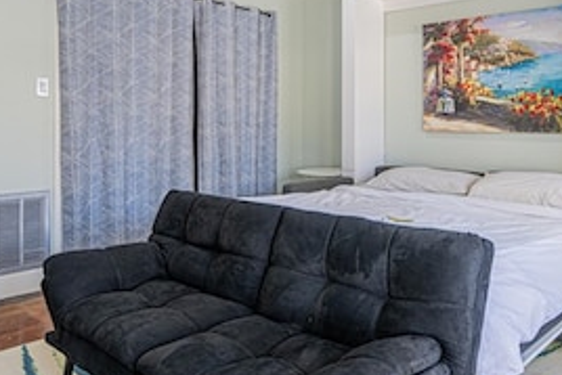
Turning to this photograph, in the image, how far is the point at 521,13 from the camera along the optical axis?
3.79 meters

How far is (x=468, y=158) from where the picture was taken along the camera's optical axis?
4239mm

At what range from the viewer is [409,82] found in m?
4.55

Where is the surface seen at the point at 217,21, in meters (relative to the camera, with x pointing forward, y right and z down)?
(4.44, -0.50, -1.36)

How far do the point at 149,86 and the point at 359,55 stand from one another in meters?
1.69

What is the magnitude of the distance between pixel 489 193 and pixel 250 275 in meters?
1.99

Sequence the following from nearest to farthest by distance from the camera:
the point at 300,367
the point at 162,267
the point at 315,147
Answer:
the point at 300,367 → the point at 162,267 → the point at 315,147

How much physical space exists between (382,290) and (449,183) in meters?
2.23

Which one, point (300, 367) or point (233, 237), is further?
point (233, 237)

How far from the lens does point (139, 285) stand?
8.42ft

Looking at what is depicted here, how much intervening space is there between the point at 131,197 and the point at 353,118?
1827 millimetres

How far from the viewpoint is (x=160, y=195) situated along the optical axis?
4.30 metres

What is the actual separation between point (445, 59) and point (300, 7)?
165 centimetres

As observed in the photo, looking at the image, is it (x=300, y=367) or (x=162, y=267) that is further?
(x=162, y=267)

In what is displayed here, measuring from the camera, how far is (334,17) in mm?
4967

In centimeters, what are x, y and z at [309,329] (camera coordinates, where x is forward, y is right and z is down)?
(206, 11, 49)

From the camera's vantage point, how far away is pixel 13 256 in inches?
149

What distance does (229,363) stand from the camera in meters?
1.78

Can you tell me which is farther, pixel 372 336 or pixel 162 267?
pixel 162 267

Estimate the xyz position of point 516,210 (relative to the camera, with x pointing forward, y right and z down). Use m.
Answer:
(3.17, 1.37, 0.12)

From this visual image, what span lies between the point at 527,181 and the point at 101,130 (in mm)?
2875

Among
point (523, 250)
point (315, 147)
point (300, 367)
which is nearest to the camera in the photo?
point (300, 367)

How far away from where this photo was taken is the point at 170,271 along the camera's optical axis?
2677 mm
